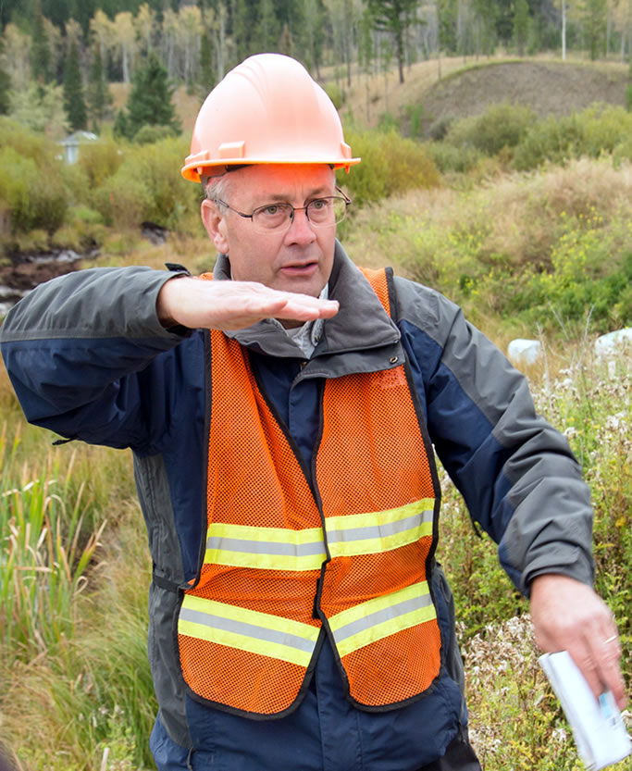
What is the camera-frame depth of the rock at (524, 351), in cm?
684.0
